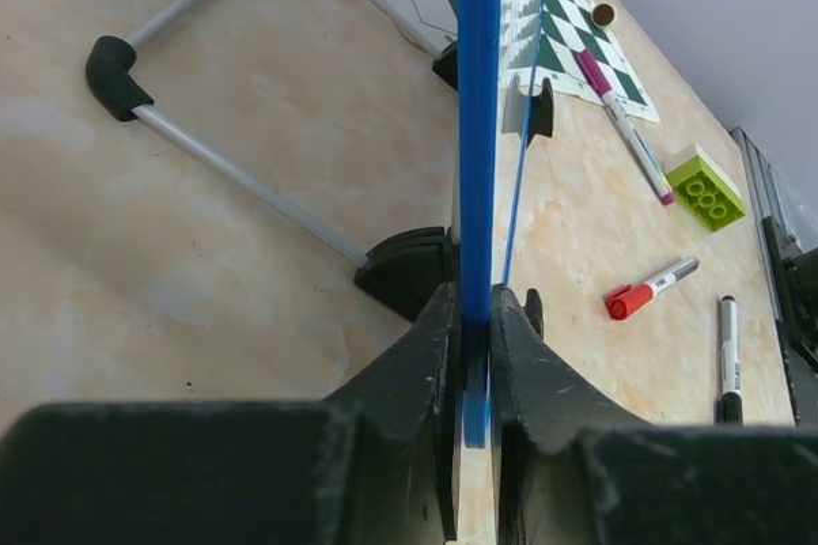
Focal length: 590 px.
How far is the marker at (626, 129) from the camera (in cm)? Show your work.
Physical span: about 14.0 cm
Edges: (581, 53), (671, 203)
Span in pixels = sqrt((671 - 581)^2 + (203 - 53)^2) = 175 px
Depth = focal length * physical span / span in pixels = 590 * 14.0 / 175 = 47.2 cm
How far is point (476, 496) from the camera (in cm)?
18.9
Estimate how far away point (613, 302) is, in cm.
31.0
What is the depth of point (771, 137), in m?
0.808
